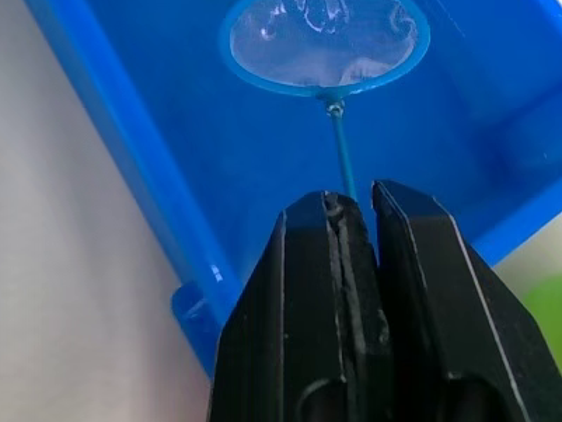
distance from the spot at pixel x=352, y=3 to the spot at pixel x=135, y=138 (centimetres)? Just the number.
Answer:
10
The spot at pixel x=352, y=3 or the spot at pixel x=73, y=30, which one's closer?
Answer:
spot at pixel x=73, y=30
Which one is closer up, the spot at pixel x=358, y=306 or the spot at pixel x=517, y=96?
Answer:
spot at pixel x=358, y=306
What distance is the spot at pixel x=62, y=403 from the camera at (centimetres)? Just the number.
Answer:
21
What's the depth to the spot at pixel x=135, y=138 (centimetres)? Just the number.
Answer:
17
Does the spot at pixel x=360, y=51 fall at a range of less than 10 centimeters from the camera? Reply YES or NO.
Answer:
NO
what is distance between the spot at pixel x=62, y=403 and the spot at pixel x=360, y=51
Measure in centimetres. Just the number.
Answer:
17
